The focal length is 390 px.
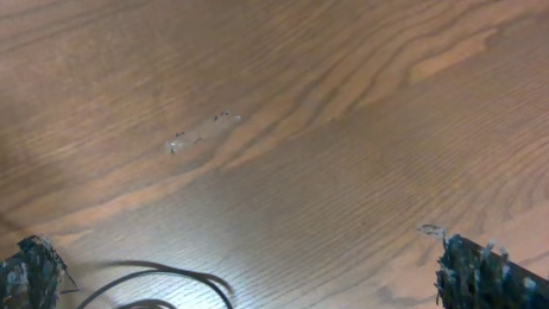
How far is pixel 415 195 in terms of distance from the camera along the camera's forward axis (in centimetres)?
43.2

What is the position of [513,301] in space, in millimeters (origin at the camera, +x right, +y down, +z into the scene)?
(42, 26, 73)

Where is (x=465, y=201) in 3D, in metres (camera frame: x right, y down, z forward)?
(0.207, 0.051, 0.442)

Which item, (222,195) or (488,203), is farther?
(488,203)

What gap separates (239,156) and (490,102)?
0.29 m

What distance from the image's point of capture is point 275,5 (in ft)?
1.33

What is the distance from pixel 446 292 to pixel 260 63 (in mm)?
336

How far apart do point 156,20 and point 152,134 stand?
0.388ft

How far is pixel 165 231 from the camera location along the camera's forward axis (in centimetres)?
38.3

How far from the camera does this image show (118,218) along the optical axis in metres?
0.37

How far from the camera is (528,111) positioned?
458 mm

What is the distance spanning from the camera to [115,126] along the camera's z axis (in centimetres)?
37.4

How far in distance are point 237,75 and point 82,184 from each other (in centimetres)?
19.1

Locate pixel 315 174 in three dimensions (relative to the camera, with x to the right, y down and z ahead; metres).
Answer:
(0.042, 0.020, 0.412)

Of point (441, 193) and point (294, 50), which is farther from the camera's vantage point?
point (441, 193)

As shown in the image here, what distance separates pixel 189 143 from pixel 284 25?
0.16 m

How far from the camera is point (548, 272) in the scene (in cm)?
45.8

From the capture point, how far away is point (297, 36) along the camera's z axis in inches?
16.14

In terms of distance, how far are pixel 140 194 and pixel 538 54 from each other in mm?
470

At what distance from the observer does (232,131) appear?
1.300 feet
